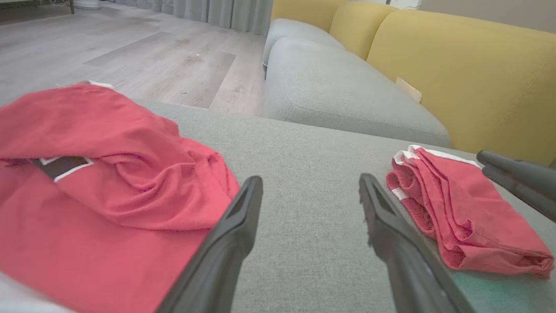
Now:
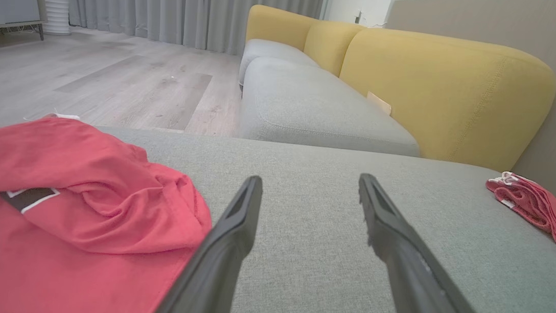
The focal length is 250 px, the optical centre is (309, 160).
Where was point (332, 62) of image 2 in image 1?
[360, 45]
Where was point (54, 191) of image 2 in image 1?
[88, 160]
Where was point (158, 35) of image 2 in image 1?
[184, 12]
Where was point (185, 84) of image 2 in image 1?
[209, 62]
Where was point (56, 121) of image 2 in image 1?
[90, 88]
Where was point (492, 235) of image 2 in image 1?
hidden
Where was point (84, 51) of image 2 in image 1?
[112, 26]
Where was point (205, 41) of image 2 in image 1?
[229, 20]
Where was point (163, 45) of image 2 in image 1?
[188, 22]
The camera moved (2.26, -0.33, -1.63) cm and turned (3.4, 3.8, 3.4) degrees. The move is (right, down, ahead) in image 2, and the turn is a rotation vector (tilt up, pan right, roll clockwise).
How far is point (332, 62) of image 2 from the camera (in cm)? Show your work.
Match in image 1: (360, 45)
Lens distortion: small
With the camera's turn undone = (360, 45) rotated by (-3.4, -3.8, -3.4) degrees = (336, 61)
Disparity in x = 336 - 332 = 4 px, too small to triangulate
Estimated depth: about 176.7 cm
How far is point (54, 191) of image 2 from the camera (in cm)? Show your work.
Match in image 1: (88, 160)
Lens distortion: too large to triangulate
Estimated depth: about 19.0 cm
